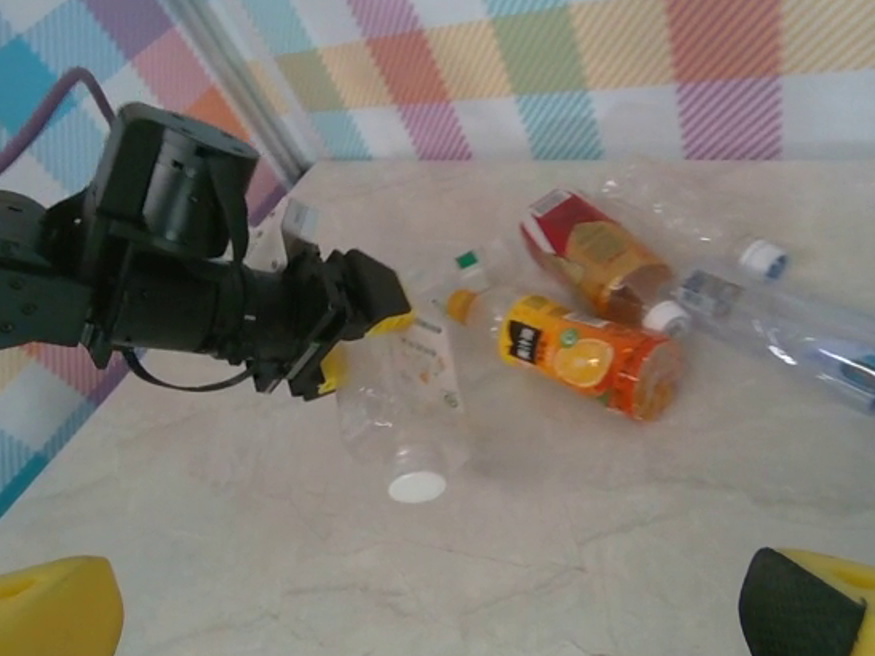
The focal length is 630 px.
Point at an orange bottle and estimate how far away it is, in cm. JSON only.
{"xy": [626, 367], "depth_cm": 42.4}
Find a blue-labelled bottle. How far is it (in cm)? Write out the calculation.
Location: (867, 362)
Endpoints: (799, 376), (828, 303)
Span in pixels = √((828 − 799)² + (376 − 303)²) = 79 px
Physical span ≈ 5.2 cm
Distance from the camera = focal length × physical span / span in pixels = 630 × 5.2 / 79 = 41.5 cm
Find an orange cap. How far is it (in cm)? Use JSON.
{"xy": [458, 303], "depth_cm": 56.4}
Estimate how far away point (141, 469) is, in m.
0.66
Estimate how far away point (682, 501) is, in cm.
41.3
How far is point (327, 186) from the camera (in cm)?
90.1
